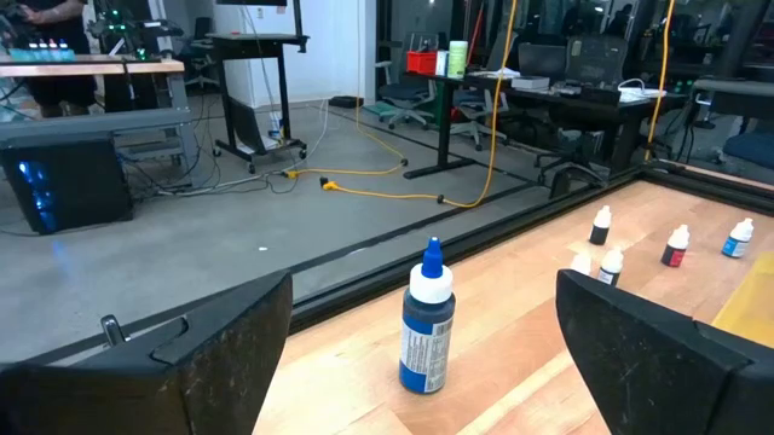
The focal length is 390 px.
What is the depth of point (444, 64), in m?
2.48
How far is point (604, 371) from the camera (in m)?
0.09
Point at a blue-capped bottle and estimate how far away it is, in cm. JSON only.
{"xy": [426, 319], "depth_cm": 24.8}
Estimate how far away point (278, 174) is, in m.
2.90
